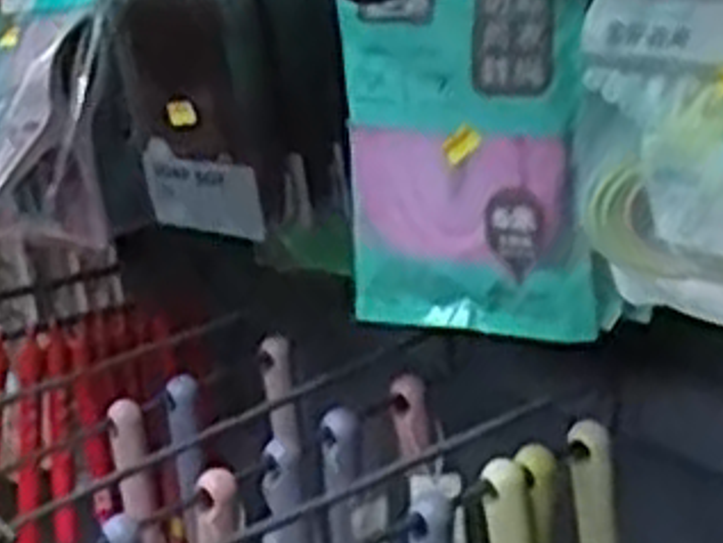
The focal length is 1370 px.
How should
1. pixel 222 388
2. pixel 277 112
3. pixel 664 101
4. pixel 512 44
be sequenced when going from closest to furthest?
1. pixel 664 101
2. pixel 512 44
3. pixel 277 112
4. pixel 222 388

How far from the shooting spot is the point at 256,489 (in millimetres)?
795

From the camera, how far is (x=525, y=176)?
2.251 ft

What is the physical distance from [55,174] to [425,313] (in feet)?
0.788

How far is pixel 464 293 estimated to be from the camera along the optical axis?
2.408ft

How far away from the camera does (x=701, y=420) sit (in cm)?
81.0

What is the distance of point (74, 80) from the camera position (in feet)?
2.594

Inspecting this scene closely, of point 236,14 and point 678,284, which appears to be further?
point 236,14

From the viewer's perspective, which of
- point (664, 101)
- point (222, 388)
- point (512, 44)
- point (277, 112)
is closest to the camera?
point (664, 101)

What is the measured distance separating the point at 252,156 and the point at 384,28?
0.335 ft

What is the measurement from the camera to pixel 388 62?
2.331 feet

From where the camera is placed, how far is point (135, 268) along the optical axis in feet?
3.679

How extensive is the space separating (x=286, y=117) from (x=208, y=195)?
0.195 ft

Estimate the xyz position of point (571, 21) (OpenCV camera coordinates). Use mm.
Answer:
(95, -115, 657)

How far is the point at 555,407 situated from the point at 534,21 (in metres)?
0.217

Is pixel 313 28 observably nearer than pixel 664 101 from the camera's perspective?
No

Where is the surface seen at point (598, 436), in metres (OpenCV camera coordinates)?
(0.130, 0.092, 0.785)

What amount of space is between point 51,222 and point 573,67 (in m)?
0.330

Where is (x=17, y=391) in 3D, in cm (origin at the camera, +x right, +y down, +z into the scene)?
(-25.1, 8.8, 98.1)

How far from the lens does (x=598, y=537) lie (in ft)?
2.620

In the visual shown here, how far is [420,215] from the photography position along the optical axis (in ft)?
2.346

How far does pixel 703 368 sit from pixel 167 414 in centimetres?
32.7

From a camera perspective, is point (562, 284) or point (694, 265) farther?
point (562, 284)
